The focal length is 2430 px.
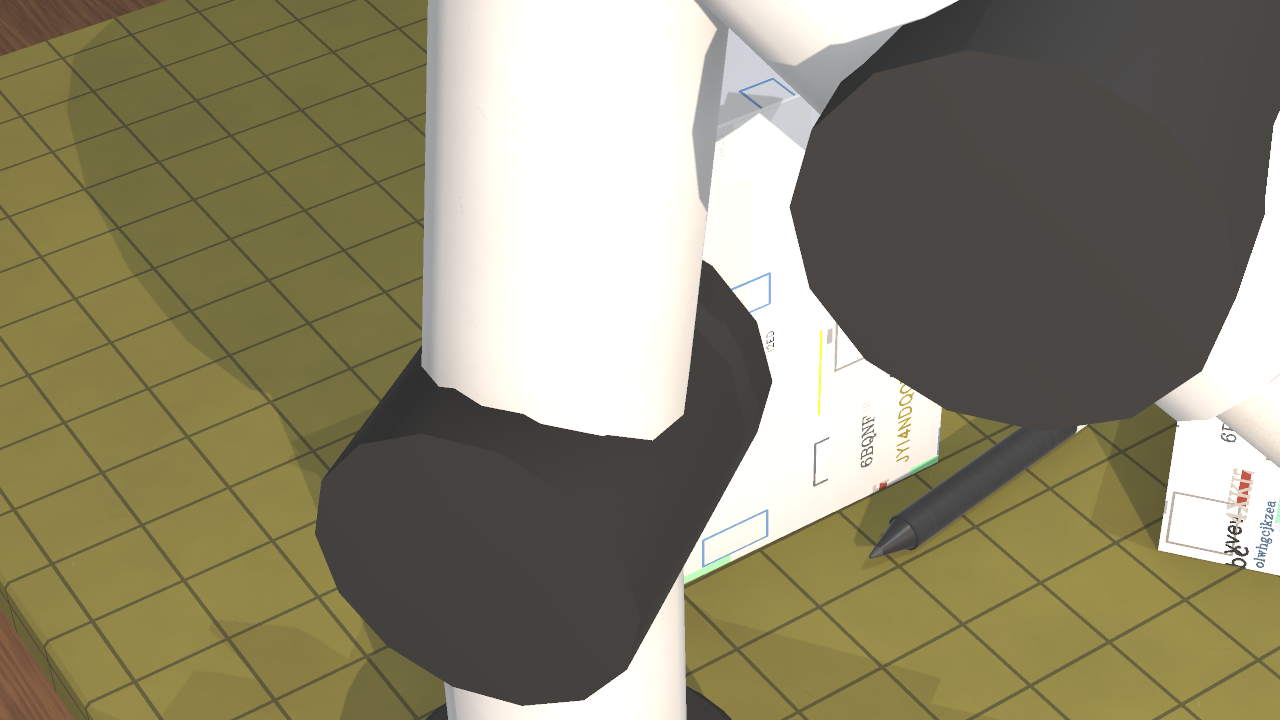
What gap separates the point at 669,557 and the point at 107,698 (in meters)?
0.324

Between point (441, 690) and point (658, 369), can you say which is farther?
point (441, 690)

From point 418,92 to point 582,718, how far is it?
569mm

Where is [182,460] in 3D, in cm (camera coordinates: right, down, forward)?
(-19.7, 4.3, 104.9)

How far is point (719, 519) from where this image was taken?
972 millimetres

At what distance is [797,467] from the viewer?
0.983 m

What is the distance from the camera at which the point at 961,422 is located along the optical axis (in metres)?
1.056

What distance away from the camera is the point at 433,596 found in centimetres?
72.5

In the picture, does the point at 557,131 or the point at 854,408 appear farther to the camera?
the point at 854,408

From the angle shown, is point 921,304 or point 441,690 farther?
point 441,690

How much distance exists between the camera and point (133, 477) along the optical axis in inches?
41.01

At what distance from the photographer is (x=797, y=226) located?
1.891 feet

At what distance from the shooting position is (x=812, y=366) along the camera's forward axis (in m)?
0.954

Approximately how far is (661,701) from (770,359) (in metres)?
0.190

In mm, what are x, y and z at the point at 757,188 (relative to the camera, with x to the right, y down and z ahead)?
(43, -62, 882)

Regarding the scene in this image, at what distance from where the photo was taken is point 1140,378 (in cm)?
56.5

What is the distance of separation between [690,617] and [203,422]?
0.246 m
